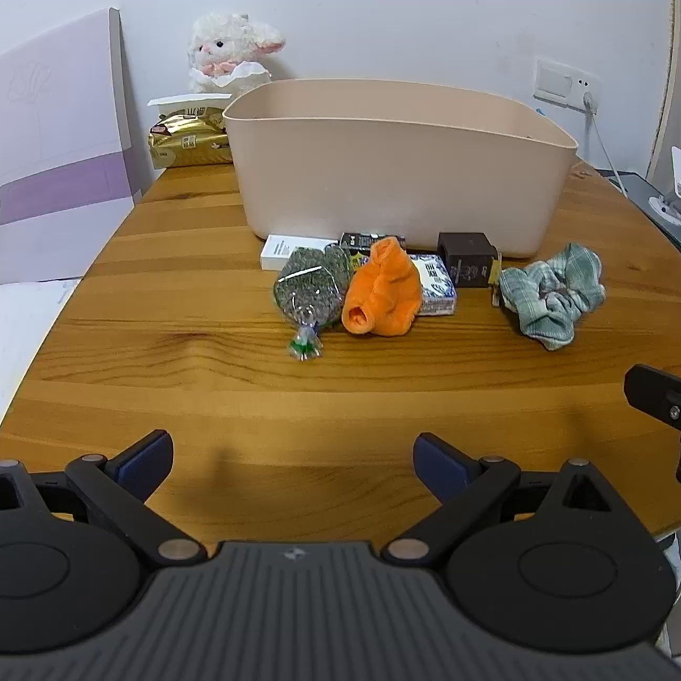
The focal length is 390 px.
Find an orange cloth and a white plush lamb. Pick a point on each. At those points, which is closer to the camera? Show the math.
Orange cloth: pixel (382, 304), depth ≈ 24.0 cm
White plush lamb: pixel (228, 46), depth ≈ 47.0 cm
Compare the depths: 24.0 < 47.0
Closer: orange cloth
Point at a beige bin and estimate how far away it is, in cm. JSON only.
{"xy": [417, 162], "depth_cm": 25.0}
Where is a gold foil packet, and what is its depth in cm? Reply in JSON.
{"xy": [187, 135], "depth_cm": 47.9}
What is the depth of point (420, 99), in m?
0.375
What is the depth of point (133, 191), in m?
0.663
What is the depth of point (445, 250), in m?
0.275
